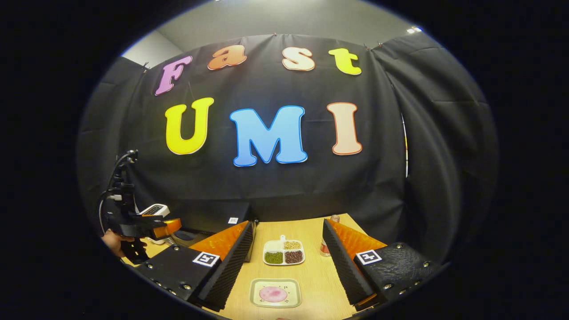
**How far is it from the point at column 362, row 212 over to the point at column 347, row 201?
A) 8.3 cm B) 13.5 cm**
B) 13.5 cm

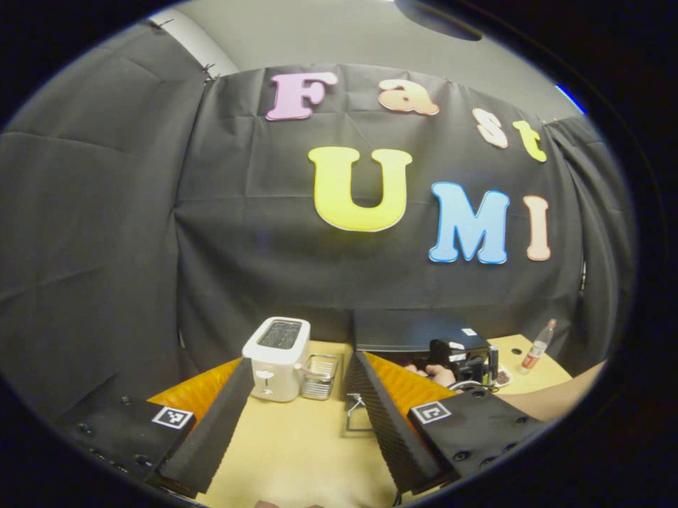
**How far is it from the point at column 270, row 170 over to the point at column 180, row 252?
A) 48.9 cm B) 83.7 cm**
A) 48.9 cm

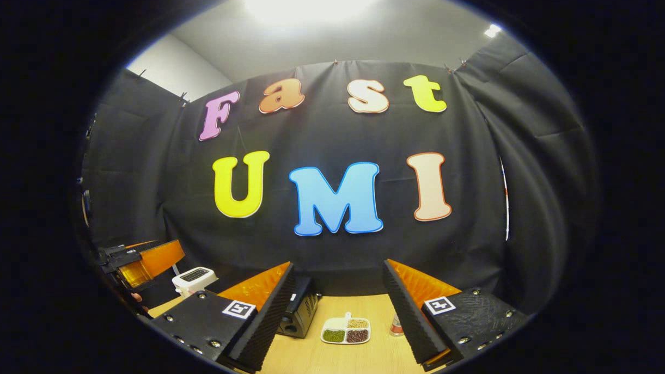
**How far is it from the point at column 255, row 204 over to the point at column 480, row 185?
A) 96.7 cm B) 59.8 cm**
A) 96.7 cm

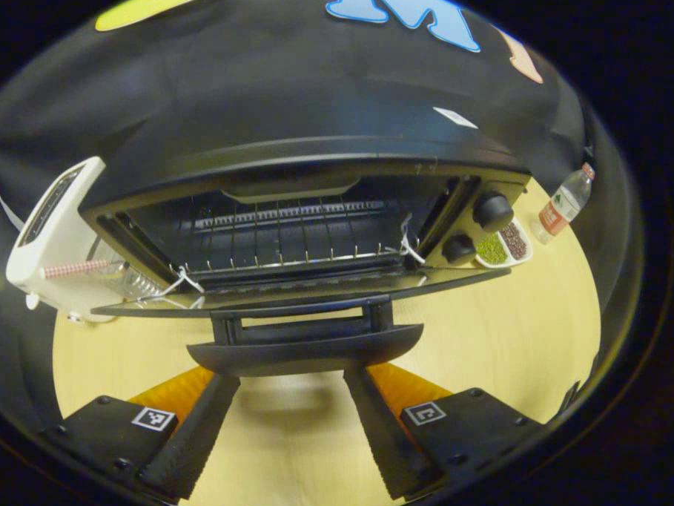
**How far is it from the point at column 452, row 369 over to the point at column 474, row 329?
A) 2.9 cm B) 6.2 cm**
B) 6.2 cm

